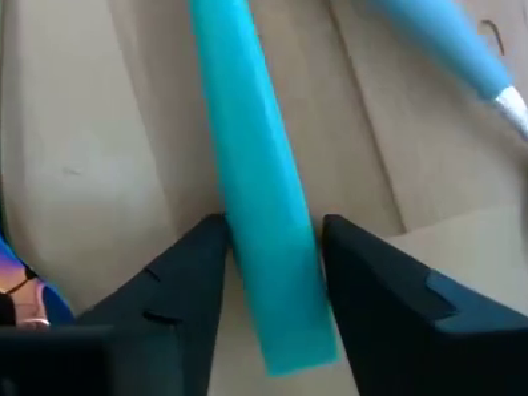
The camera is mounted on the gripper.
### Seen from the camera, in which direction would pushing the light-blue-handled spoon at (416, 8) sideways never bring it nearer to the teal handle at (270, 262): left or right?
Right

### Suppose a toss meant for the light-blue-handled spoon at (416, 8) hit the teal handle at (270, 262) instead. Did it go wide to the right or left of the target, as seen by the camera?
Left

